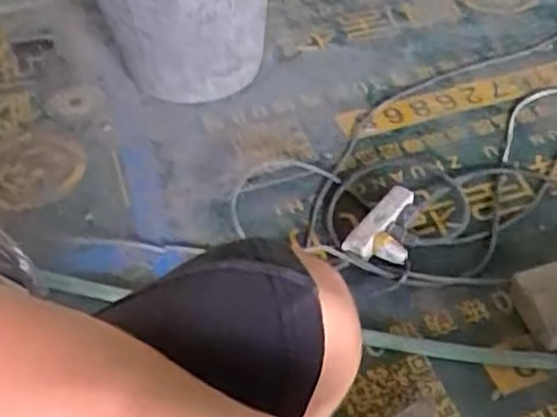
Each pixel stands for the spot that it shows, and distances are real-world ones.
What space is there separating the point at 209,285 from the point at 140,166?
0.759 m

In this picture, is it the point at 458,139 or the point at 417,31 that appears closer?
the point at 458,139

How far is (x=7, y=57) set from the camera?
4.261ft

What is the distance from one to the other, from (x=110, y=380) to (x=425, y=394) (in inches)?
22.48

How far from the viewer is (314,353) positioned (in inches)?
14.78

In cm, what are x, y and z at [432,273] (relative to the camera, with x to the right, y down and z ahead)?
(20.0, 8.4, 92.1)

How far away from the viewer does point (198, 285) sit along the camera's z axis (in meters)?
0.389

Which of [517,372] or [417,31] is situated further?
[417,31]

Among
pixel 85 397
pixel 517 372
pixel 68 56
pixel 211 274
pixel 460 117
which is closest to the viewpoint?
pixel 85 397

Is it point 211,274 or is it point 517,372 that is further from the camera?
point 517,372

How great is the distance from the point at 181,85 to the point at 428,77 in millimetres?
407

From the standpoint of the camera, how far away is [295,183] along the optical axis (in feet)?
3.456

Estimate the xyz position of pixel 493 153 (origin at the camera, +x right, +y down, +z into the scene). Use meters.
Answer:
(0.331, -0.085, 1.085)

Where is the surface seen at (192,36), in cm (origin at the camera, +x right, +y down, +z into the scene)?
(-12.1, -24.7, 106.8)

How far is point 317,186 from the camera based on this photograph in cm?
105.2

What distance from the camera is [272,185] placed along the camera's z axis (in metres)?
1.049

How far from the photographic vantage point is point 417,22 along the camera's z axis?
130.8cm

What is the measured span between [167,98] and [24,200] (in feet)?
0.857

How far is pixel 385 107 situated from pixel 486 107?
16.7 cm

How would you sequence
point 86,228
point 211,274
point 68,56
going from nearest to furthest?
point 211,274, point 86,228, point 68,56

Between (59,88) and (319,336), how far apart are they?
0.955 meters

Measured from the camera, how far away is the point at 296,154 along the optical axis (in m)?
1.090

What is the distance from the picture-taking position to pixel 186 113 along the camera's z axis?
1.148 meters
